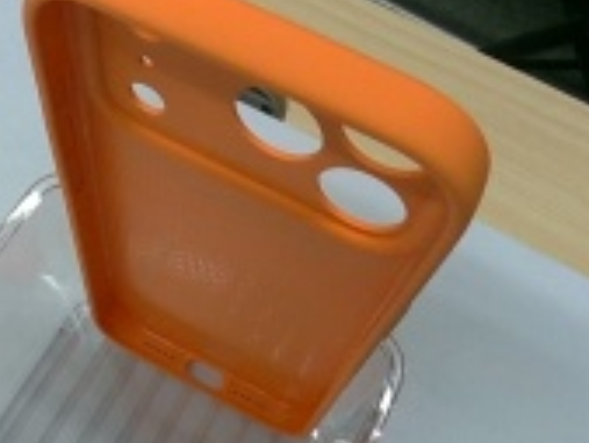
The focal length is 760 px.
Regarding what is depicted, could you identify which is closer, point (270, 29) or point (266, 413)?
point (270, 29)

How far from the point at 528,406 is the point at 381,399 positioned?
0.182 feet

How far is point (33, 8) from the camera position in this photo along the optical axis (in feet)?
0.36

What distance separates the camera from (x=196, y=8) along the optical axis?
10.6cm

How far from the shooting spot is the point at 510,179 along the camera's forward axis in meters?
0.32

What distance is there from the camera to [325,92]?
0.10 m

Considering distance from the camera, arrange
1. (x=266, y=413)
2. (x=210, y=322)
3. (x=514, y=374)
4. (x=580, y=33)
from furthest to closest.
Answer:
(x=580, y=33) → (x=514, y=374) → (x=266, y=413) → (x=210, y=322)

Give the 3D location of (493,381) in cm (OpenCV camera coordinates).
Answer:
(6.6, 5.4, 25.7)

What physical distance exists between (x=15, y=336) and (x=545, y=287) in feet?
0.60

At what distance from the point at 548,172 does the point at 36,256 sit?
209 mm

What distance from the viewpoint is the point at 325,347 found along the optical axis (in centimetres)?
18.2

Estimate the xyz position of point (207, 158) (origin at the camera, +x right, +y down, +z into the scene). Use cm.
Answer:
(-1.7, -1.2, 14.6)

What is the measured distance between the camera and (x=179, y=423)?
0.23 meters

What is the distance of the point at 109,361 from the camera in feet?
0.78

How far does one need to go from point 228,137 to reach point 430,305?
148 millimetres

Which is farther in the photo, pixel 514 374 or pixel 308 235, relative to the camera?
pixel 514 374

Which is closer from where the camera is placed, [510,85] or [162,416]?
[162,416]

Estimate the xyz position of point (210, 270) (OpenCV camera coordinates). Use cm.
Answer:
(-2.0, 1.2, 18.1)

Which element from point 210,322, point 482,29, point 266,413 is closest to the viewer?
point 210,322

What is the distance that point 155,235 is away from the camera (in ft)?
0.58

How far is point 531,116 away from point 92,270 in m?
0.22

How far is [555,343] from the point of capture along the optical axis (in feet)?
0.88

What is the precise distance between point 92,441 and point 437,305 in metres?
0.12
